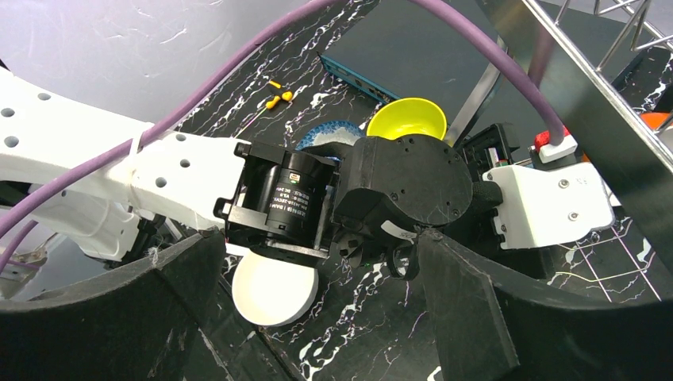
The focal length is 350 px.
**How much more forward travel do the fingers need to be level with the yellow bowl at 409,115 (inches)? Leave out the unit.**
13.5

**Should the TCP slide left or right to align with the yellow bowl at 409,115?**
right

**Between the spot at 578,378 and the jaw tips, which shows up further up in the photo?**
the jaw tips

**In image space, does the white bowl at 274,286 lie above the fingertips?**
no

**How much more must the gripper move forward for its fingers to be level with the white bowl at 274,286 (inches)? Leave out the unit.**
4.8

